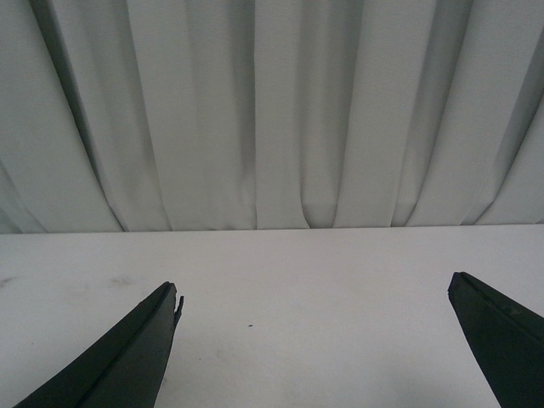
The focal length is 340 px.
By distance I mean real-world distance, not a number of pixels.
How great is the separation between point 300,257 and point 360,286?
10.1cm

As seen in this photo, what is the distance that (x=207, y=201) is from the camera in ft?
1.732

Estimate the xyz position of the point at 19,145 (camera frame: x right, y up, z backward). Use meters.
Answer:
(-0.351, 0.087, -0.465)

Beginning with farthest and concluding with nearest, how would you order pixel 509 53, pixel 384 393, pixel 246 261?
1. pixel 246 261
2. pixel 509 53
3. pixel 384 393

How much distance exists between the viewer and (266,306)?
431 millimetres

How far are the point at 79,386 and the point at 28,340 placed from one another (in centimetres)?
43.4

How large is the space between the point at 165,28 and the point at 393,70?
265 millimetres

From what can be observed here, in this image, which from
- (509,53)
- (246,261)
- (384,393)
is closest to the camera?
(384,393)

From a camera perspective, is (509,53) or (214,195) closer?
(509,53)

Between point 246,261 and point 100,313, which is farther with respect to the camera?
point 246,261

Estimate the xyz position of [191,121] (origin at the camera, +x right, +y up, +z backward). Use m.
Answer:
(-0.105, 0.113, -0.441)

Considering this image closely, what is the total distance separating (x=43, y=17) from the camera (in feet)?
1.288

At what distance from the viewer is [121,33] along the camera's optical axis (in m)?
0.394

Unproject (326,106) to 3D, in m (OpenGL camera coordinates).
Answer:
(0.072, 0.134, -0.447)

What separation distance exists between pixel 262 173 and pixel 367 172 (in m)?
0.152

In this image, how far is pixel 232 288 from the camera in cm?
46.1

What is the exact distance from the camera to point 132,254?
20.74 inches

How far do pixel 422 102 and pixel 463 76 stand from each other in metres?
0.053

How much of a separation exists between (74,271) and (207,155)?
26.2 cm

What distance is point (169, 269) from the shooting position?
49.4 centimetres

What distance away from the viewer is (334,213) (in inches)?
21.82

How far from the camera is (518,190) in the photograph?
1.707 feet

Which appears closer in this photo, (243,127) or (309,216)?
(243,127)
